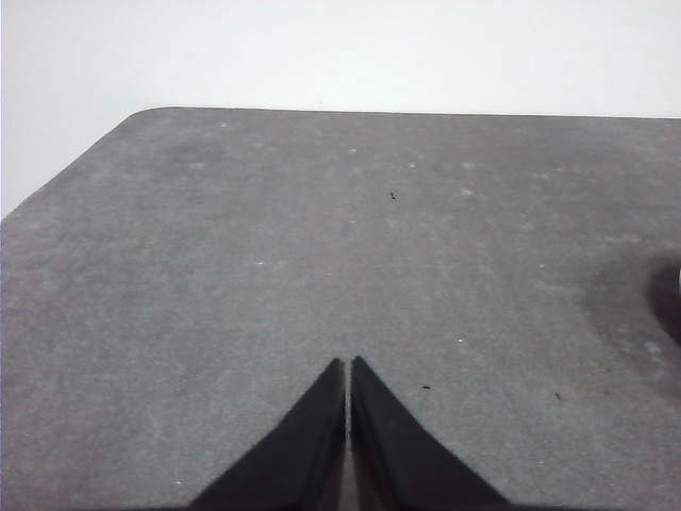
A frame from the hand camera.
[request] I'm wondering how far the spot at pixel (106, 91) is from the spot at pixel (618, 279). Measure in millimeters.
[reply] From the spot at pixel (618, 279) to the spot at pixel (106, 91) it is 645 millimeters.
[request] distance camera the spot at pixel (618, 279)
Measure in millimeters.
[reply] The distance between the lens and the spot at pixel (618, 279) is 363 millimeters.
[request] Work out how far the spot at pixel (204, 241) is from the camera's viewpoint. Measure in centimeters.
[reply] Seen from the camera, the spot at pixel (204, 241) lies at a depth of 39.1 centimeters.
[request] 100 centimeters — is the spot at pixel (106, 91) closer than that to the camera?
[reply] Yes.
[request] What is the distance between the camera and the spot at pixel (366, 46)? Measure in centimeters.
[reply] The spot at pixel (366, 46) sits 63.3 centimeters from the camera.
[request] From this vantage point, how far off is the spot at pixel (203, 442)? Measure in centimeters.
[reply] The spot at pixel (203, 442) is at a depth of 23.9 centimeters.
